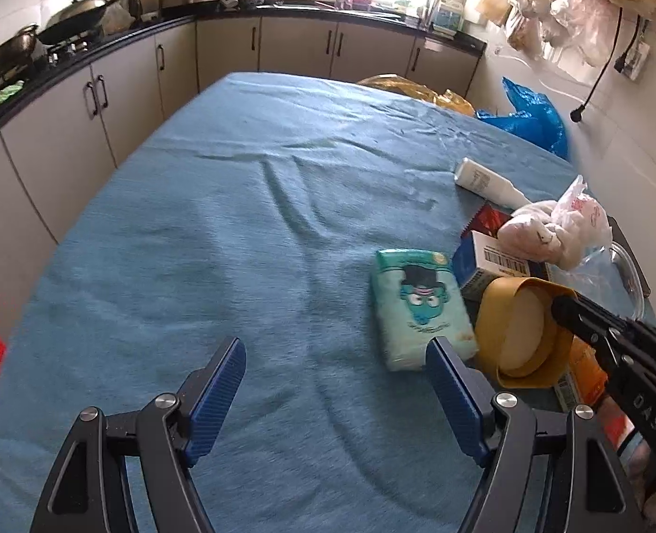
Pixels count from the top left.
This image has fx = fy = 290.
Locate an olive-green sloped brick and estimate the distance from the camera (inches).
I'd need a view that shows the olive-green sloped brick, and this one doesn't.
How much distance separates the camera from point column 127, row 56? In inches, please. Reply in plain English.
It's about 26.5 inches away.
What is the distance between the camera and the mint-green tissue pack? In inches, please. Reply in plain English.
Roughly 6.1 inches from the viewpoint.
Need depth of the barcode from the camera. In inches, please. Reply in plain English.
The depth is 6.6 inches.
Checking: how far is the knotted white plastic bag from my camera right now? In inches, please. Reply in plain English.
About 6.1 inches from the camera.
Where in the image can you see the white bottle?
column 481, row 182
